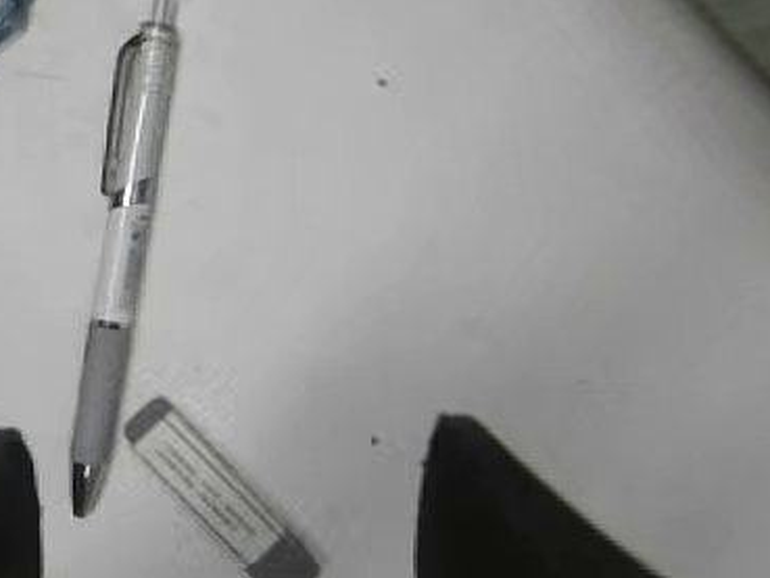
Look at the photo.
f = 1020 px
After the wrist spins the camera 180 degrees about its viewing axis, where does the grey eraser at column 222, row 503 appear, left or right?
Answer:
right
If the image were rotated by two quarter turns, would the grey eraser at column 222, row 503 sit on the right or left?
Answer:
right
